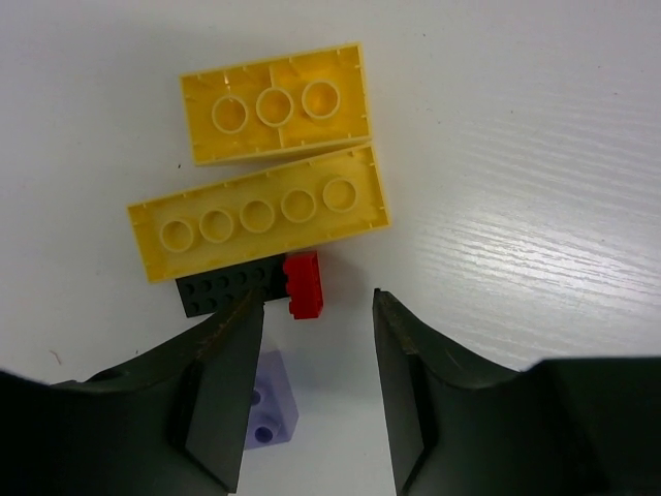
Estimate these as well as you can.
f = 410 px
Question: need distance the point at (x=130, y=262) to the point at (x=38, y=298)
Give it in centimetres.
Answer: Approximately 4.8 centimetres

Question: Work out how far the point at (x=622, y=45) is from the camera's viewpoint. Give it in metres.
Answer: Approximately 0.143 metres

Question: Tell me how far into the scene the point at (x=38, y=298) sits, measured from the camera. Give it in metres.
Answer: Approximately 0.180 metres

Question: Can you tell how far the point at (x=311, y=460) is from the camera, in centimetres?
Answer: Approximately 17.9 centimetres

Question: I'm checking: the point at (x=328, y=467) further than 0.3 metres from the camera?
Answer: No

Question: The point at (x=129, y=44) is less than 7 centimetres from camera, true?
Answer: No

